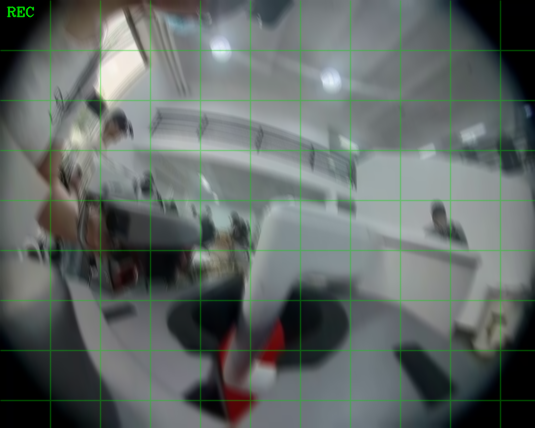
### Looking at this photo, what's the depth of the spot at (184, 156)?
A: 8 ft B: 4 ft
A

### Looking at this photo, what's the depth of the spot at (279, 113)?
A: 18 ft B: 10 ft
B

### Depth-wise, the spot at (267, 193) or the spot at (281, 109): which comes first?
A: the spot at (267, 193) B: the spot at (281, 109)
B

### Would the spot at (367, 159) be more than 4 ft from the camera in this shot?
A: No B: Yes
B

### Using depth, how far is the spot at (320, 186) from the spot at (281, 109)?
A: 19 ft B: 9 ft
B

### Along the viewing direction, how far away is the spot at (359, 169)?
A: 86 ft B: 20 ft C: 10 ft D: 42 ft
C

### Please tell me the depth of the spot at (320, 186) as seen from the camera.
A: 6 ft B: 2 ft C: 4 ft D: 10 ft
D

